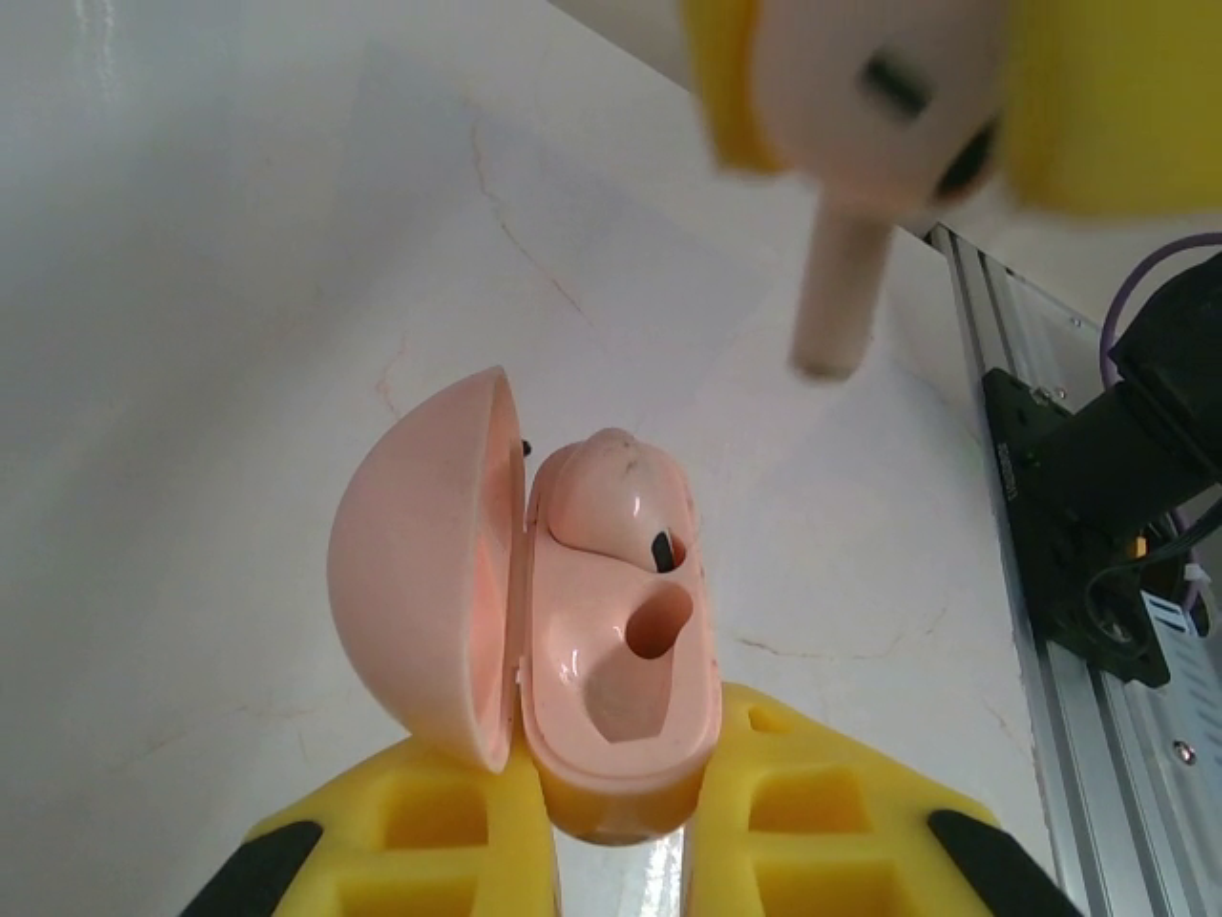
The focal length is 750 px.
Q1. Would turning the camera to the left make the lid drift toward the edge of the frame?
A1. no

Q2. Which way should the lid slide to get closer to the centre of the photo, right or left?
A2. right

